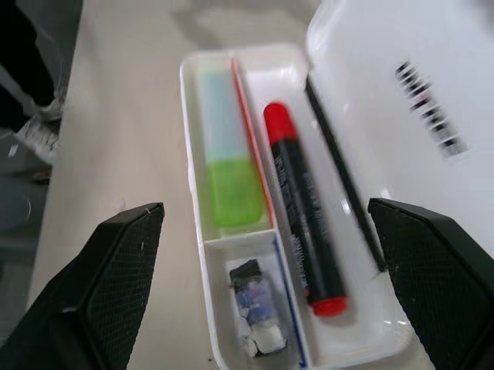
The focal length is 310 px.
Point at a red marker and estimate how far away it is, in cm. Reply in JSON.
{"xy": [318, 267], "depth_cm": 14.7}
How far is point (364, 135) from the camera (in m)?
0.173
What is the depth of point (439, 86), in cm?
13.5
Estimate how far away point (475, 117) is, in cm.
12.1
